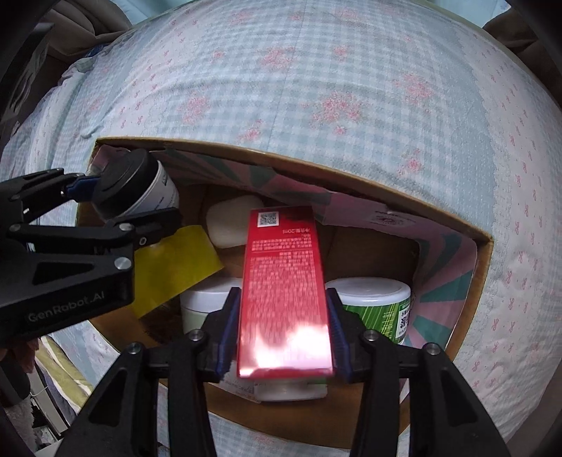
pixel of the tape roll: not found
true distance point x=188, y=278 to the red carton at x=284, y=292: 8.4 cm
